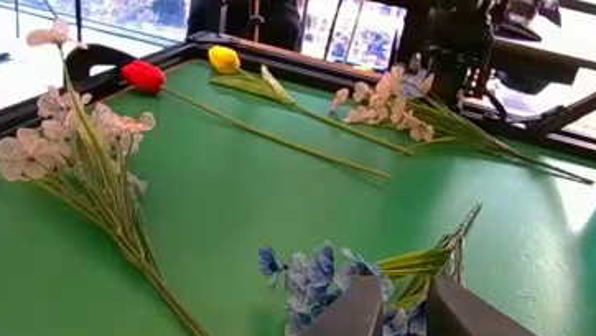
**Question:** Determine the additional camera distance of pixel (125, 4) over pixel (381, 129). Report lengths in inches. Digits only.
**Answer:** 85.3

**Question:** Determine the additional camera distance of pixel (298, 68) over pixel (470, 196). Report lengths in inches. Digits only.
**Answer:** 10.7

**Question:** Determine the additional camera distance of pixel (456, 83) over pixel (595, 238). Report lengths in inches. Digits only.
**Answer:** 7.5

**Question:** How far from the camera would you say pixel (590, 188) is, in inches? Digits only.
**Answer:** 25.4

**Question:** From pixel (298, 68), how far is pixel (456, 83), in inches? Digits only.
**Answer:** 9.7

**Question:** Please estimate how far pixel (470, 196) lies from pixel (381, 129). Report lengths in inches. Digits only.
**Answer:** 6.8

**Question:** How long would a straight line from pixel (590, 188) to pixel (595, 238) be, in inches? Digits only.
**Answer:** 5.5

